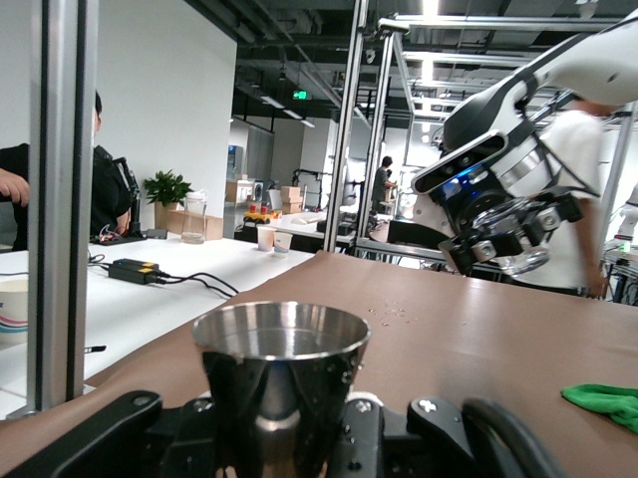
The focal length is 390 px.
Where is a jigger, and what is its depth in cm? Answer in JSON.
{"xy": [282, 360], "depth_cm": 9.0}
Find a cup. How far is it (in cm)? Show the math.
Location: (14, 291)
Edge pixels: (13, 280), (13, 344)
Size in pixels = 344 - 280 = 64 px
Real size: about 9.7 cm
Distance = focal length * real size / size in pixels = 390 * 9.7 / 64 = 59.1 cm
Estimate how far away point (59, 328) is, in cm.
39.7
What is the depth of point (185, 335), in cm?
65.6
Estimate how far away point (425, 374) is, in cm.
62.0
